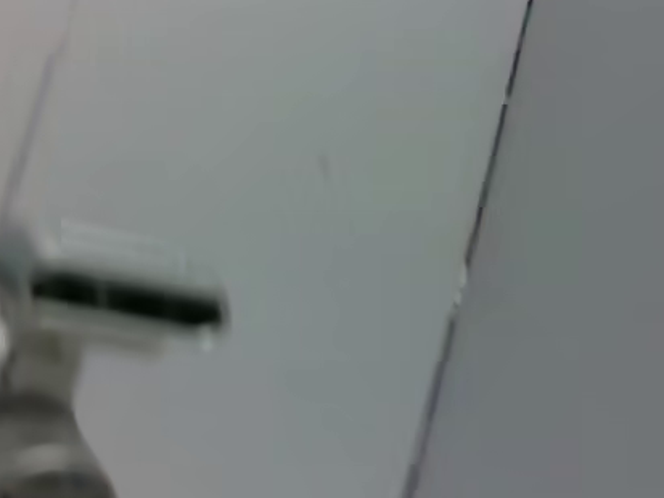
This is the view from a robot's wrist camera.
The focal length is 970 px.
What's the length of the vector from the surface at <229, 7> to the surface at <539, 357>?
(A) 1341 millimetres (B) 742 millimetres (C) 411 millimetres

(C) 411 millimetres

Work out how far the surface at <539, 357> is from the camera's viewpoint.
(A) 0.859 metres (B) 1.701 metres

(A) 0.859 metres

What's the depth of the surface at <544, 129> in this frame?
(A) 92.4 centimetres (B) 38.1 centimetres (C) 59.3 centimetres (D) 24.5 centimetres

(A) 92.4 centimetres

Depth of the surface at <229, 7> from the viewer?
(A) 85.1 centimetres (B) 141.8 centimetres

(A) 85.1 centimetres

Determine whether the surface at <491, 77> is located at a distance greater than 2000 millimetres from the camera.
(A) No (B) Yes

(A) No

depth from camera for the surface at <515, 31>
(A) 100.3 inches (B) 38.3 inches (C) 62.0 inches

(B) 38.3 inches

